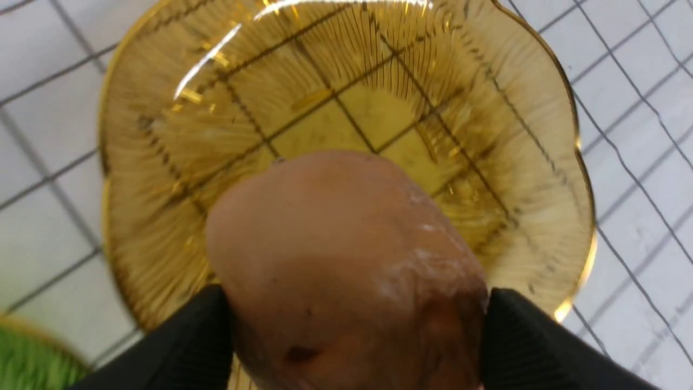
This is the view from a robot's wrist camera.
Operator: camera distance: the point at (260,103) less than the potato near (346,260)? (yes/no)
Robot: No.
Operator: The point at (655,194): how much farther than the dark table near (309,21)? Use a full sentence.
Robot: This photo doesn't show any dark table.
